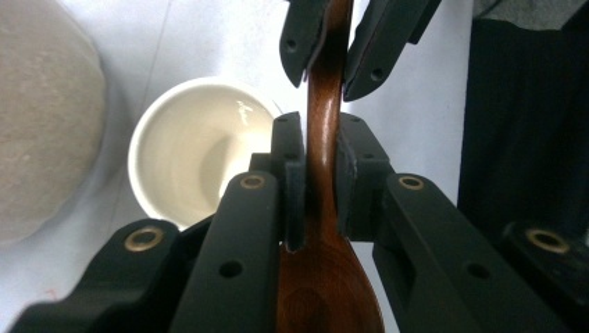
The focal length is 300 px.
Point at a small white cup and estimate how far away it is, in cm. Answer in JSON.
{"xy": [203, 128], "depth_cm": 15.5}
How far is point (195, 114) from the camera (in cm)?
13.7
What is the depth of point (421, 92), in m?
0.19
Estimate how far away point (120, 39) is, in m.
0.20
